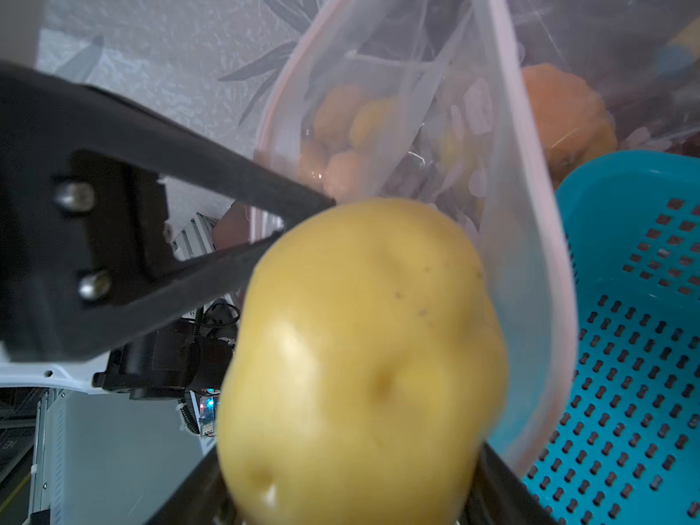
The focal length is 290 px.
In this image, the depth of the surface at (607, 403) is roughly 21.6 cm.
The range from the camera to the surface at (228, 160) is 7.9 cm.
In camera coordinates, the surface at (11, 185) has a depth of 6.3 cm.
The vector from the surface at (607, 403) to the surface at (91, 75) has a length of 67.1 cm.
